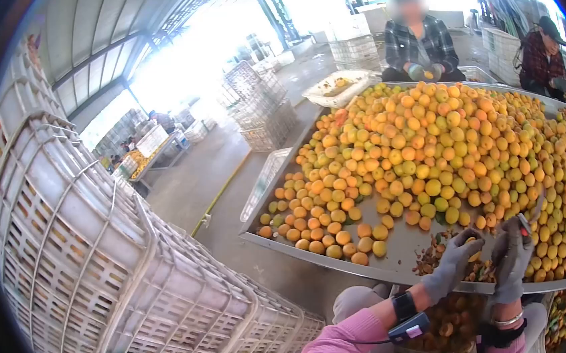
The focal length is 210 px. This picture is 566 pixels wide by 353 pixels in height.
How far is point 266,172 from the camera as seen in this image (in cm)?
123.2

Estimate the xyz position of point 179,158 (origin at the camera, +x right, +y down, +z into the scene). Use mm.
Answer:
(-1834, -326, 3300)

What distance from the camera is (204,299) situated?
0.30 metres

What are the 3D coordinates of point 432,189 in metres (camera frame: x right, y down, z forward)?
(0.425, 0.033, 0.472)

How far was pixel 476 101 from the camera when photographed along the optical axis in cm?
38.6

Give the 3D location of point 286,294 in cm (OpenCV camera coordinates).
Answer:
(0.8, 58.3, 89.5)

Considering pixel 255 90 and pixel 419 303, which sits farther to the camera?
pixel 255 90

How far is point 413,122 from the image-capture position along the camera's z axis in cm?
51.8

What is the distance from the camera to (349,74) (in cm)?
113.2

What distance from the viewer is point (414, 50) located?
2.947 ft

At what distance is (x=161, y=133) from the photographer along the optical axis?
2.86 metres

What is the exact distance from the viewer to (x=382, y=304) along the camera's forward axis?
270mm

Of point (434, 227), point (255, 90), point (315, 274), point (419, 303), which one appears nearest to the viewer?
point (419, 303)

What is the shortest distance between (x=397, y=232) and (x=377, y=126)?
36.0 centimetres

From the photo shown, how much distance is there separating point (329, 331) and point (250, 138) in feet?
5.77

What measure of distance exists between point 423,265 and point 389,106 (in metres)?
0.51

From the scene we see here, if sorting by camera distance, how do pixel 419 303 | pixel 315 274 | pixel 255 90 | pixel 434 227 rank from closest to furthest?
pixel 419 303 → pixel 434 227 → pixel 315 274 → pixel 255 90

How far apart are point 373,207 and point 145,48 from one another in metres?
13.60

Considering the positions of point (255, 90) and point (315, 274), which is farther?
point (255, 90)

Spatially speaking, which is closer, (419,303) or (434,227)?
(419,303)

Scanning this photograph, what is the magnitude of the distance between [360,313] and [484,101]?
0.70 m

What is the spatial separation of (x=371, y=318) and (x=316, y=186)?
0.47m

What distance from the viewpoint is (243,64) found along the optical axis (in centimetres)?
159.9
